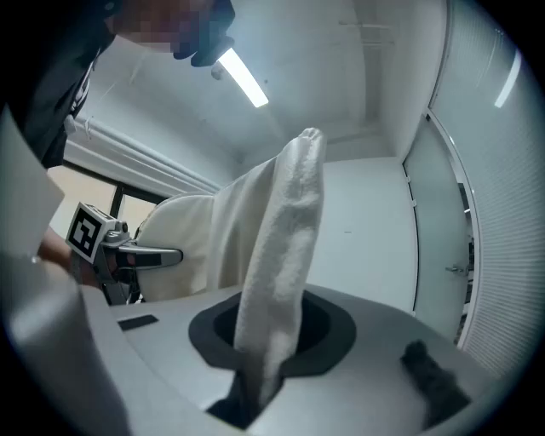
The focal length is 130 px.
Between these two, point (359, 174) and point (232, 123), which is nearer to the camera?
point (359, 174)

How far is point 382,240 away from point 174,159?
131.57 inches

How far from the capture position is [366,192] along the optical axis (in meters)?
1.595

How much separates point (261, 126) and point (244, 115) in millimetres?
407

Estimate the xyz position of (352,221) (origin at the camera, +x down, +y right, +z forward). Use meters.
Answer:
(0.066, 1.096, 1.617)

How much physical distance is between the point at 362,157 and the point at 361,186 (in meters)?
0.517

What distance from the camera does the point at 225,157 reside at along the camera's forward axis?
8.826ft

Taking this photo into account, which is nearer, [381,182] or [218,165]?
[381,182]

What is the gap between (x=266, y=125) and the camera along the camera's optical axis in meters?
2.298

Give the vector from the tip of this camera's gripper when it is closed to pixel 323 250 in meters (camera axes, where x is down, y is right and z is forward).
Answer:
(0.427, 0.707, 1.621)

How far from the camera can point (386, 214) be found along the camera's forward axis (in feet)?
4.623

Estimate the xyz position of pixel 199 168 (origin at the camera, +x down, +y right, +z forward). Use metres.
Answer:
(-0.927, -1.405, 2.152)

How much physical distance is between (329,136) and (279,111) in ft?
3.568

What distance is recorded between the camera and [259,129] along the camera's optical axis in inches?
94.34

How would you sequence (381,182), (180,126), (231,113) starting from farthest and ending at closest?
(231,113), (180,126), (381,182)

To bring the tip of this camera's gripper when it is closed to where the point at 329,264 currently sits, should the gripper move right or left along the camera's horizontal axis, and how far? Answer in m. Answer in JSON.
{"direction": "right", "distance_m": 0.784}

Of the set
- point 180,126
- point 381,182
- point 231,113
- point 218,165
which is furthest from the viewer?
point 218,165

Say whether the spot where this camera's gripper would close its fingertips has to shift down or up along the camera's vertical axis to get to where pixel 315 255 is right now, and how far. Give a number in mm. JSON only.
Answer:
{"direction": "down", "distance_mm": 508}

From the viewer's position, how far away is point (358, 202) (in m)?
1.633

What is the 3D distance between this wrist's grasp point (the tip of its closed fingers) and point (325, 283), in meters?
1.879

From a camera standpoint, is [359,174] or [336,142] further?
[336,142]

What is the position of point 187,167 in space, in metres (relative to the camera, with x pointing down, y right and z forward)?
(-0.879, -1.520, 1.940)

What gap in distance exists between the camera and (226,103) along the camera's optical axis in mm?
1748

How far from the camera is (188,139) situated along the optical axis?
6.166ft

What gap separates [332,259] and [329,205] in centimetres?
77.9

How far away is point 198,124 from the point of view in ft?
6.573

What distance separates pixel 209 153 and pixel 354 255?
3115 millimetres
